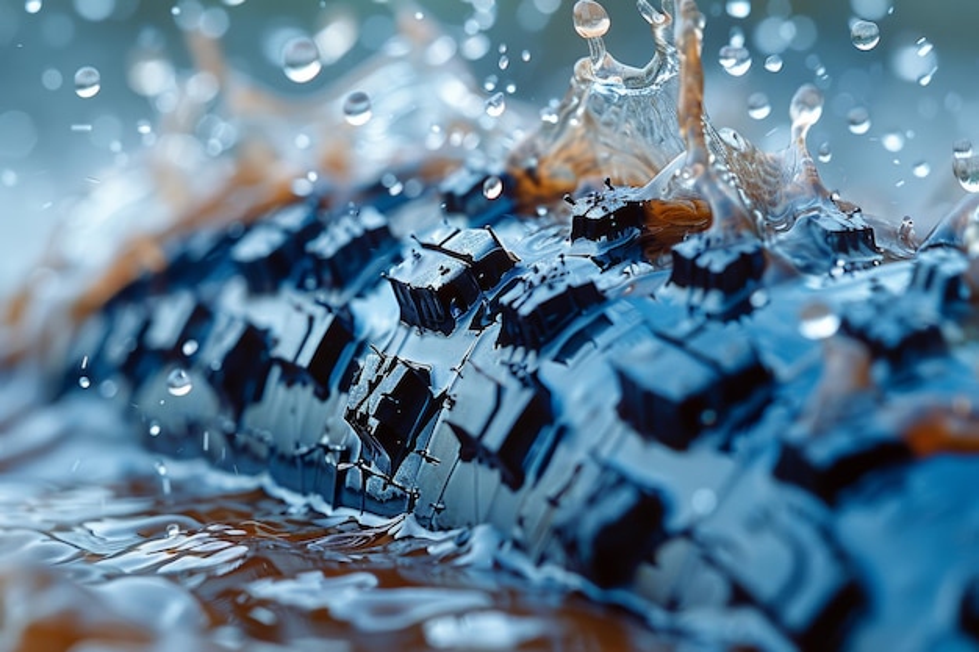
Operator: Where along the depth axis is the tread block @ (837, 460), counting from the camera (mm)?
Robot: 165 millimeters
